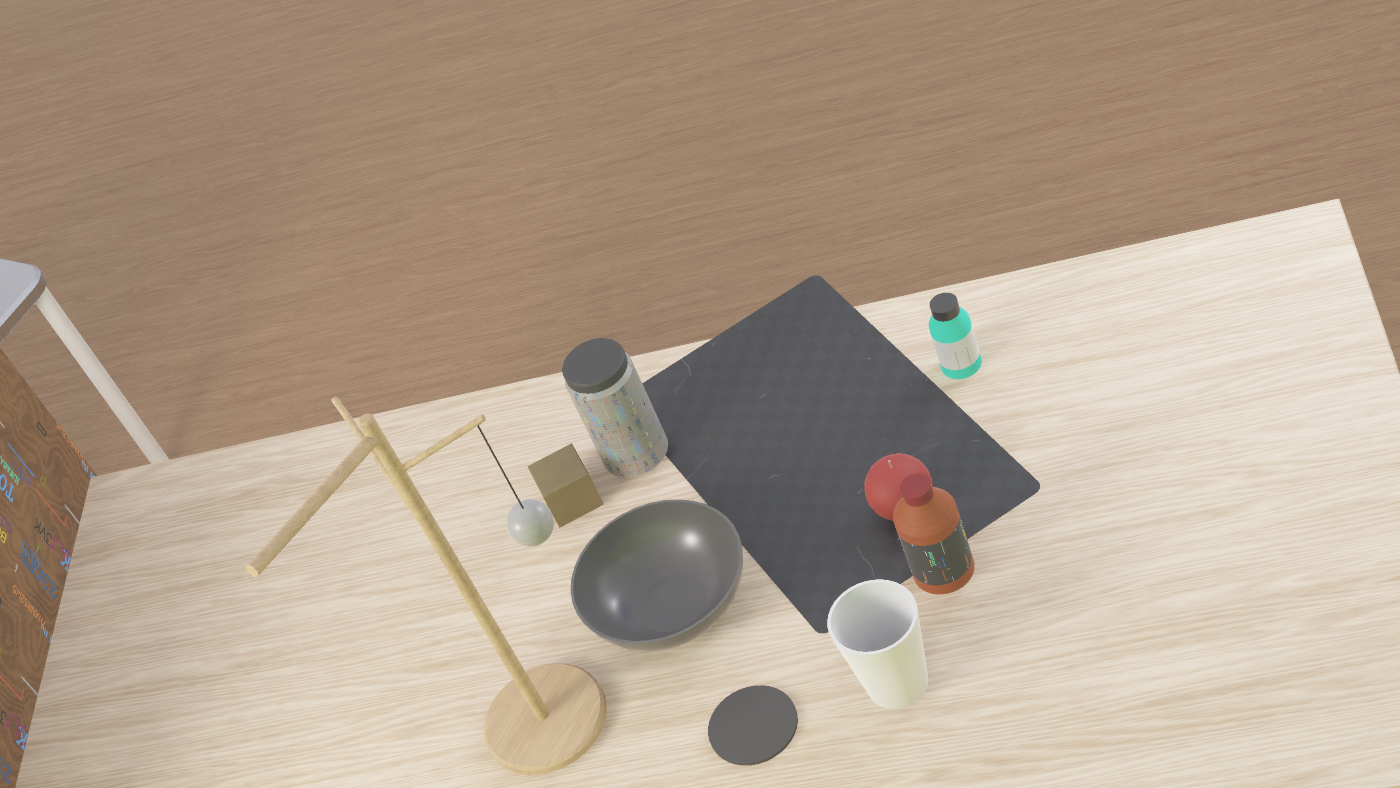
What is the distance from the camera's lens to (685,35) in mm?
3948

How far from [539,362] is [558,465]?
3.919 ft

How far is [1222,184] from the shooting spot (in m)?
3.277

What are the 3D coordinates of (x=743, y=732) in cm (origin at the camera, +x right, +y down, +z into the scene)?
(4.2, 32.4, 202.9)

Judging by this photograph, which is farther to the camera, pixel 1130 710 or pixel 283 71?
pixel 283 71

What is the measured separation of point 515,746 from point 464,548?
29.4 cm

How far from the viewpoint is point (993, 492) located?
2144mm

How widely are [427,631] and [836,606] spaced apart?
19.61 inches

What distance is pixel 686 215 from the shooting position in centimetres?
359.7

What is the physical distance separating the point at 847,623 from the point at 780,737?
13.0 cm

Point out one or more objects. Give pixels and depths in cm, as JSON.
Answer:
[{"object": "cube", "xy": [565, 485], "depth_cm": 225.0}, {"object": "bowl", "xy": [658, 575], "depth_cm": 219.3}]

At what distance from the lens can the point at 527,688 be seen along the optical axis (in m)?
2.060

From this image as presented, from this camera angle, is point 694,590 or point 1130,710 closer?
point 1130,710

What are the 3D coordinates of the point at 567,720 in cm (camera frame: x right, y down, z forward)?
(-13.1, 32.2, 208.7)

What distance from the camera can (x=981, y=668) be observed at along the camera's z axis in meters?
2.004

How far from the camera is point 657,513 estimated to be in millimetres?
2192

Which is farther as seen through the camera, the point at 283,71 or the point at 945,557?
the point at 283,71

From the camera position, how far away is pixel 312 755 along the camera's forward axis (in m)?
2.170
